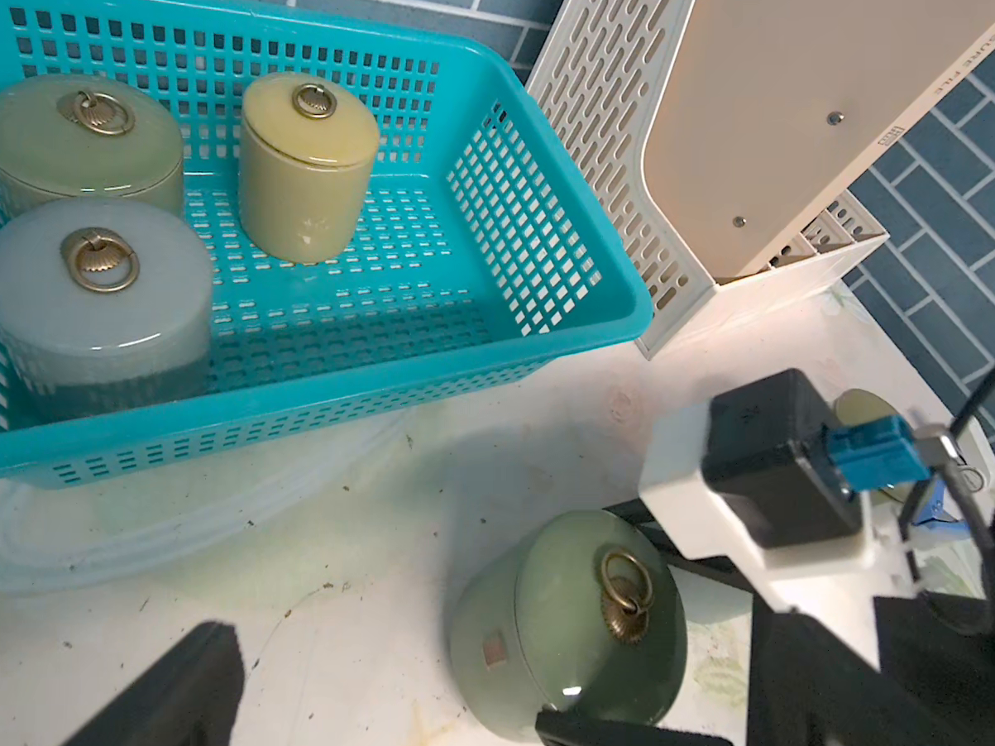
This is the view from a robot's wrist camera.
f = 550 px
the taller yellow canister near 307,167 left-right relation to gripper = left
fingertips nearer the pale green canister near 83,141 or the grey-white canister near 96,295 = the grey-white canister
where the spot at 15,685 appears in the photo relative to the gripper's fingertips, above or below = below
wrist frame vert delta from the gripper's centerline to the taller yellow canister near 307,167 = 0.5 inches up
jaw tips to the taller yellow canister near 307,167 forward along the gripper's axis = 10.1 inches
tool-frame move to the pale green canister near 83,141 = 7.6 inches left; 1.5 inches up; 7.8 inches forward
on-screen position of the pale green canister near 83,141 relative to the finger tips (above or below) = above
